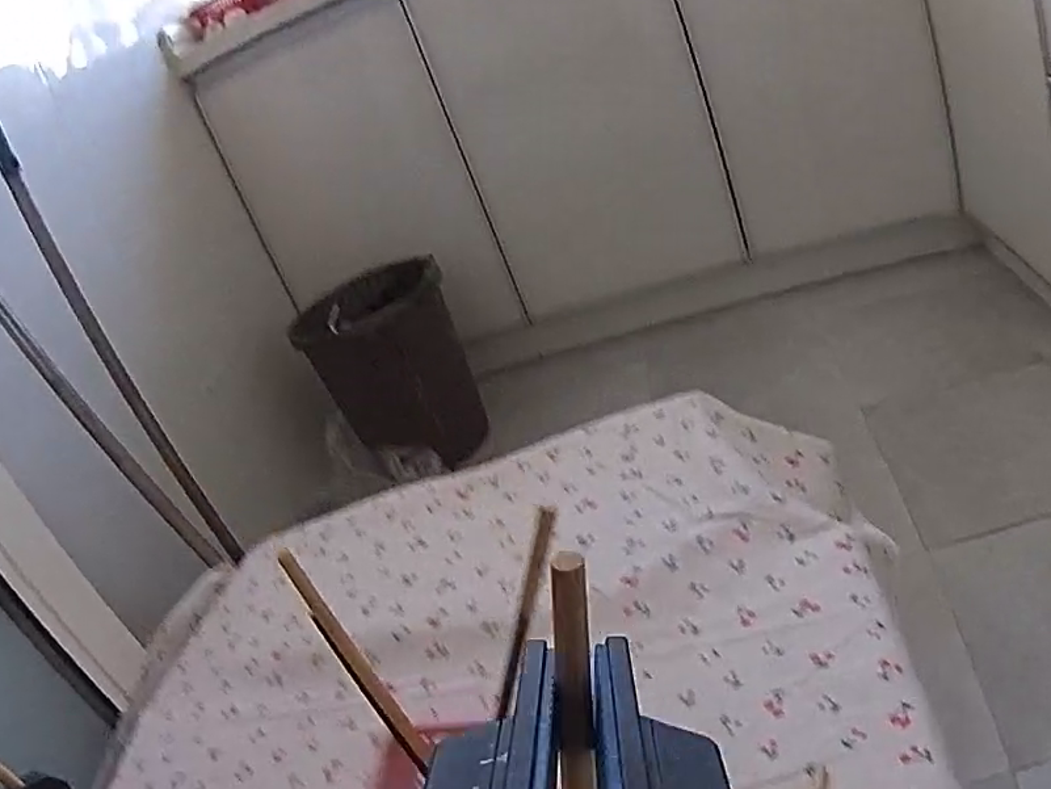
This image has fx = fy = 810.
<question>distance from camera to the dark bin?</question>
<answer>44.6 in.</answer>
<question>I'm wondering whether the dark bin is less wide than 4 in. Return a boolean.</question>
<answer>False</answer>
